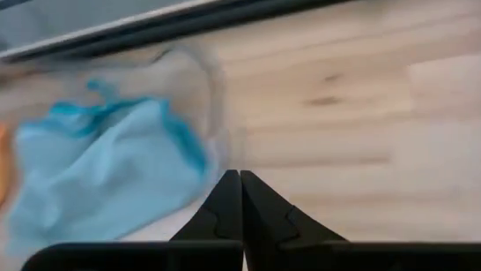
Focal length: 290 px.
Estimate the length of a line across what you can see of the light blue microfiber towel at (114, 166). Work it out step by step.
Actual span ≈ 17.6 cm
Edges: (22, 179), (204, 155)
Apparent span = √((204 - 22)² + (179 - 155)²) = 184 px
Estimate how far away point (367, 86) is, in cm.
22.3
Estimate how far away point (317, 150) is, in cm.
22.6
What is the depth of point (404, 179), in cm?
20.3
